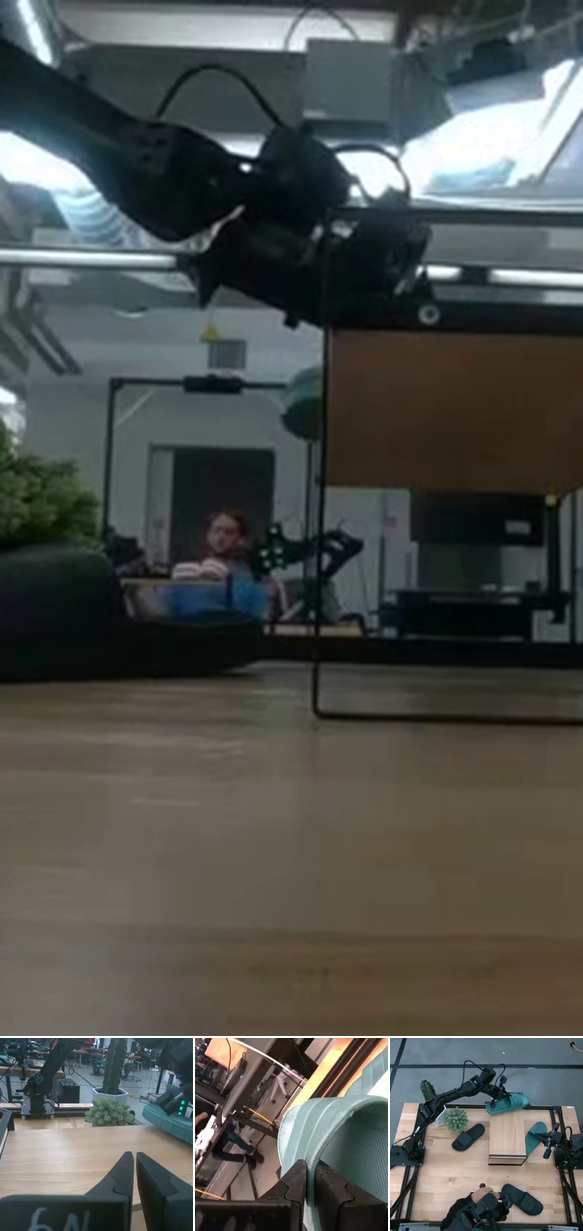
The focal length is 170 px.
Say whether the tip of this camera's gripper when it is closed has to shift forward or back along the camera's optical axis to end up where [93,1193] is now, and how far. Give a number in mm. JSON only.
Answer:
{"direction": "back", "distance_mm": 49}

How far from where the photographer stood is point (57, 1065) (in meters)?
0.646

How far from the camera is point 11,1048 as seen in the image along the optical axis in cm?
199.2

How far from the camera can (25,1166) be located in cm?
22.9

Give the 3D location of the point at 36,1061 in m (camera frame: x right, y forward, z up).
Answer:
(-0.688, 2.100, 0.846)

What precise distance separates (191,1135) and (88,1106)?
648 mm

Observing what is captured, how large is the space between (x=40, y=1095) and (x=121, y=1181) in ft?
2.396

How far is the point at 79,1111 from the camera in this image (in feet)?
2.702

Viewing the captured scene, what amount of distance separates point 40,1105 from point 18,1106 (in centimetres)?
12.6

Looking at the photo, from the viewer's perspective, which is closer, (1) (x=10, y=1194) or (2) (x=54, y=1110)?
(1) (x=10, y=1194)

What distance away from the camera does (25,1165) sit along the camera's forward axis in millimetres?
231

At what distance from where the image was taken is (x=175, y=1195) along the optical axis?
54 millimetres

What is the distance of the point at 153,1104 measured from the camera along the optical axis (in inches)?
14.84

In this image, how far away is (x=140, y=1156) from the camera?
0.304 ft

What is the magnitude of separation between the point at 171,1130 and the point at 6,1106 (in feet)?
2.382

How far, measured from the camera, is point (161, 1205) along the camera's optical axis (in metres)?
0.059

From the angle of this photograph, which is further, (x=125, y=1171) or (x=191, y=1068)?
(x=191, y=1068)

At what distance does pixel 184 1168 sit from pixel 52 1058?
0.573 meters

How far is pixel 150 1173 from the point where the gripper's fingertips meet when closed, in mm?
35

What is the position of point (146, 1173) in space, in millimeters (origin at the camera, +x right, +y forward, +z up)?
(22, 76, -18)

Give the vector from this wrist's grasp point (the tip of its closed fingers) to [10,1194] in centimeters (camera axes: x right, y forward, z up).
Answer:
(-11.3, 8.6, -4.5)

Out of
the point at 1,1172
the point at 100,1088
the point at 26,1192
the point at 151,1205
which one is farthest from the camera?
the point at 100,1088

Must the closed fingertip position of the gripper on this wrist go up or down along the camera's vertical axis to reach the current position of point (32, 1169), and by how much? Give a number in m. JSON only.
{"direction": "down", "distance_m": 0.024}

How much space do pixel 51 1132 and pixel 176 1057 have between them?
0.267m

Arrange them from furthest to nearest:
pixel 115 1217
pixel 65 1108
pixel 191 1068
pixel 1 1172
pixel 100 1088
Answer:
pixel 65 1108 → pixel 100 1088 → pixel 191 1068 → pixel 1 1172 → pixel 115 1217

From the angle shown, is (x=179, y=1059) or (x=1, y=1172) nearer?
(x=1, y=1172)

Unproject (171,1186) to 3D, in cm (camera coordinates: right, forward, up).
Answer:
(2.7, 6.1, -1.9)
